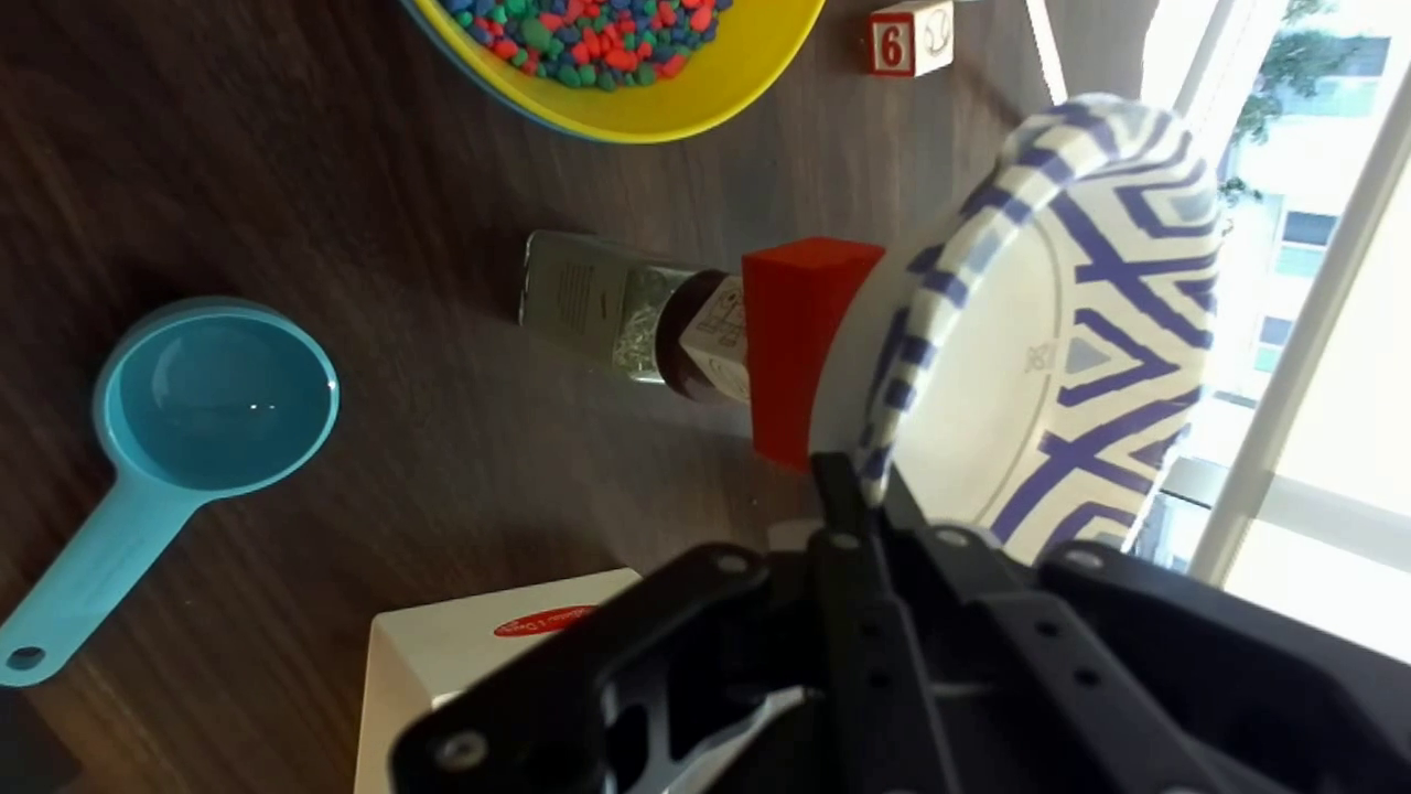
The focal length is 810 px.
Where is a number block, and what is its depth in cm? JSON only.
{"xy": [908, 47], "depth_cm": 37.6}
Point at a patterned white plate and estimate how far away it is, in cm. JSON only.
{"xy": [1011, 382], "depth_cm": 22.2}
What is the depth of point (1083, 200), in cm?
19.6
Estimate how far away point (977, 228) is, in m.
0.141
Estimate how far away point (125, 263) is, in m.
0.239
